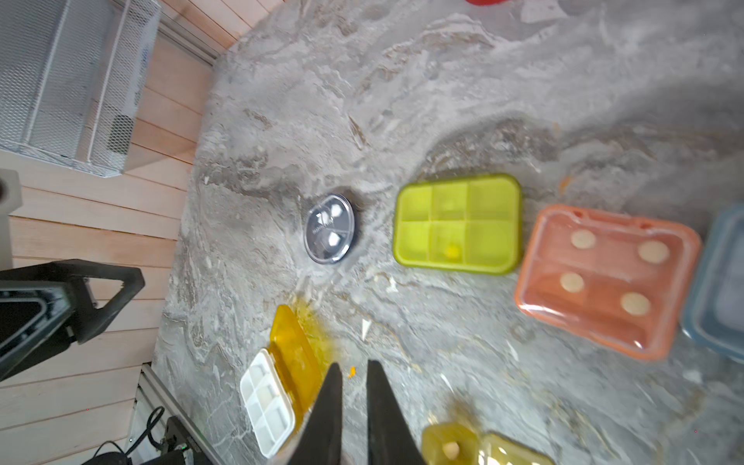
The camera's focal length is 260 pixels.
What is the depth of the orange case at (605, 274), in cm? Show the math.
Physical span ≈ 6.9 cm
Edges: (586, 338), (624, 216)
Apparent span = √((624 − 586)² + (338 − 216)²) = 128 px
Depth = focal length × physical span ÷ apparent span = 260 × 6.9 ÷ 128 = 14.0 cm
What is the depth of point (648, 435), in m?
0.141
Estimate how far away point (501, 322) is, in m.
0.191
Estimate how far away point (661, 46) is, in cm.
16.4
